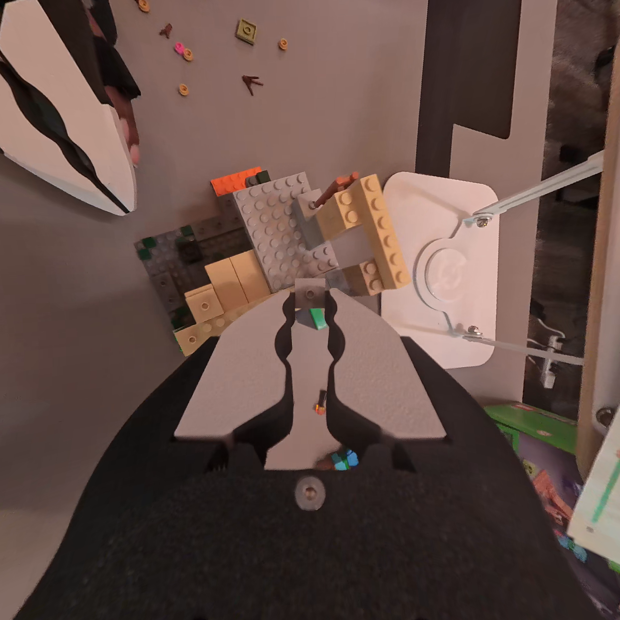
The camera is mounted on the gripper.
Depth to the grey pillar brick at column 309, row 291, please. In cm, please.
Around 14.0 cm.
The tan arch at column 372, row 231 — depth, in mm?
113 mm, roughly.
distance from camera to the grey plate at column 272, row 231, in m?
Close to 0.161 m.
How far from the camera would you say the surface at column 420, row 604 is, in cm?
The depth is 3.8 cm.
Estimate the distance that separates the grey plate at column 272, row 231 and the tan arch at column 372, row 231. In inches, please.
It's about 2.8 in.
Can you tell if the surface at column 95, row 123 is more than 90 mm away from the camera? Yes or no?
yes
